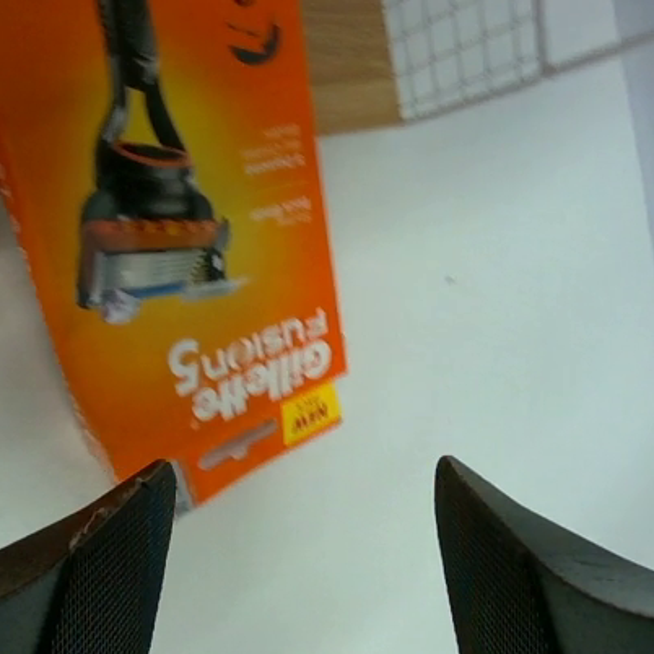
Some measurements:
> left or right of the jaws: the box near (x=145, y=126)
Left, that's it.
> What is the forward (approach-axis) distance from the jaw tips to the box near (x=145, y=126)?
0.091 metres in the pointing direction.
